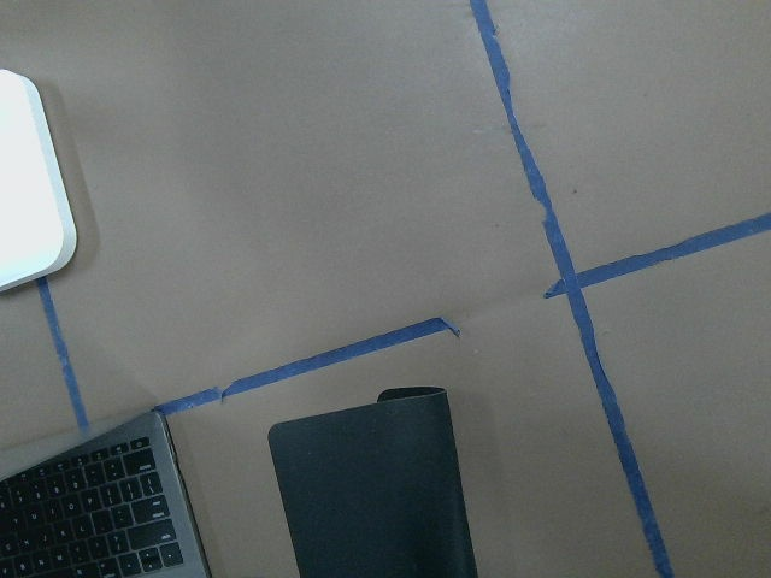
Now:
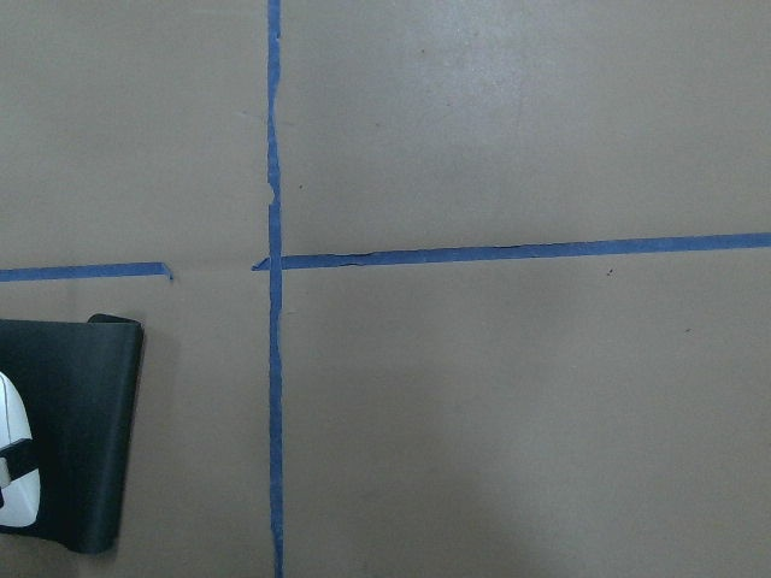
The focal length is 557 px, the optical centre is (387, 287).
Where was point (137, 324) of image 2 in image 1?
[441, 391]
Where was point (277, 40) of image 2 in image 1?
[494, 37]
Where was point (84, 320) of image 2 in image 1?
[374, 401]
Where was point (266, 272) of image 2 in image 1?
[564, 296]
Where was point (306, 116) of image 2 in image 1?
[556, 111]
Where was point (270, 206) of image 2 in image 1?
[545, 222]
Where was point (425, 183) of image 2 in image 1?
[725, 144]
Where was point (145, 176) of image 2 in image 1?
[391, 231]
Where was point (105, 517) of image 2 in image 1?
out of view
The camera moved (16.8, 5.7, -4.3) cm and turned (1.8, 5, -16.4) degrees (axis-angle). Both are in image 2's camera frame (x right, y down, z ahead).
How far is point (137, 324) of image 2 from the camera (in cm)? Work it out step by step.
Same point in image 1: (441, 391)
Lens distortion: small
Without the rotation = (441, 391) rotated by (-1.8, -5, 16.4) degrees = (359, 413)
Shift in x = 359 - 137 = 222 px
Pixels from centre = 359 - 387 = -28 px
Depth = (focal length * move right - pixels from centre * move ahead) / shift = (557 * 16.8 - (-28) * (-4.3)) / 222 = (9357.6 - 120.4) / 222 = 9237.2 / 222 = 41.6 cm
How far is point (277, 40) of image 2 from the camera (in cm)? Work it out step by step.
Same point in image 1: (494, 37)
Lens distortion: small
Without the rotation = (494, 37) rotated by (-1.8, -5, 16.4) degrees = (505, 94)
Shift in x = 505 - 277 = 228 px
Pixels from centre = 505 - 387 = 118 px
Depth = (focal length * move right - pixels from centre * move ahead) / shift = (557 * 16.8 - 118 * (-4.3)) / 228 = (9357.6 - (-507.4)) / 228 = 9865 / 228 = 43.3 cm
